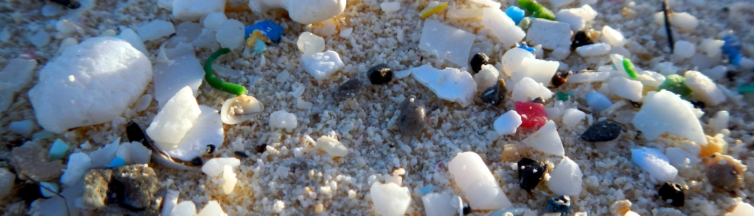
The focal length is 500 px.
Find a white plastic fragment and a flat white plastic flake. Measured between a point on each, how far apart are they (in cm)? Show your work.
White plastic fragment: at (89, 83), depth ≈ 6.4 cm
Flat white plastic flake: at (668, 117), depth ≈ 6.6 cm
Difference across the image ≈ 7.6 cm
Depth difference = 6.6 - 6.4 = 0.2 cm
Straight-line distance = √(difference across the image² + depth difference²) = √(7.6² + 0.2²) = 7.6 cm
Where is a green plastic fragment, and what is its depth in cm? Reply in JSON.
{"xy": [218, 81], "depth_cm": 6.9}
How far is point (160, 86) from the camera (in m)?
0.069
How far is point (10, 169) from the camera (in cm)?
6.1
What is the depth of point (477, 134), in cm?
6.7
